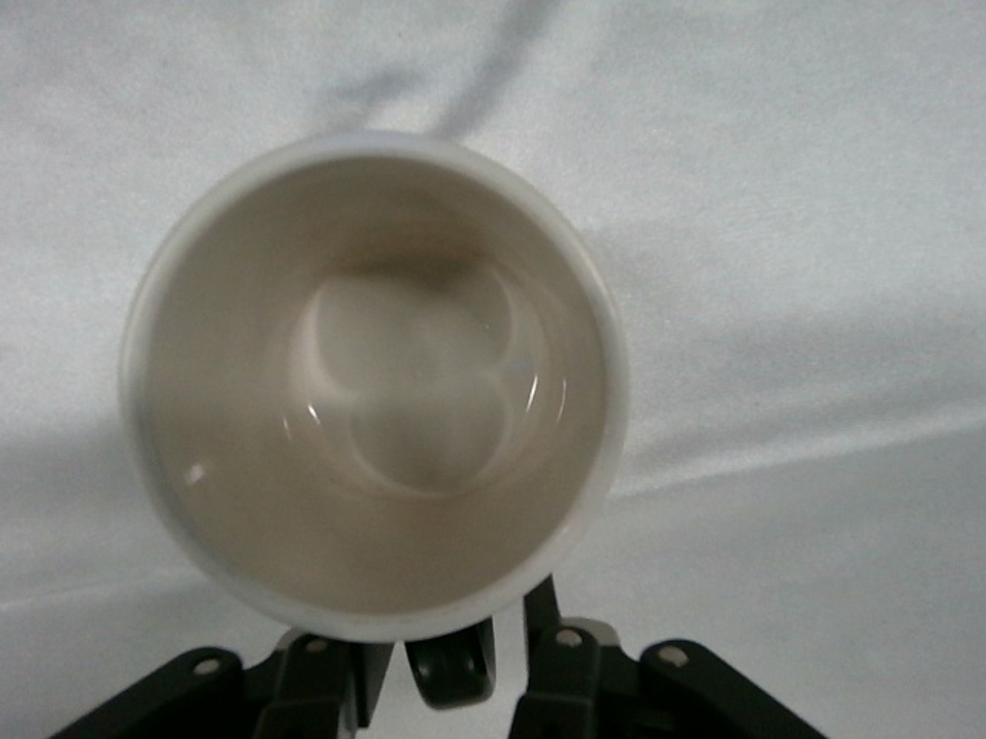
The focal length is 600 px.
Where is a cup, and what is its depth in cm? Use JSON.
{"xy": [375, 361], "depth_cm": 19.3}
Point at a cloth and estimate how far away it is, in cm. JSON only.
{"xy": [714, 211], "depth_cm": 19.7}
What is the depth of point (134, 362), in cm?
12.6
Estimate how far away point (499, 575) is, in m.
0.134
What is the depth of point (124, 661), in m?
0.201
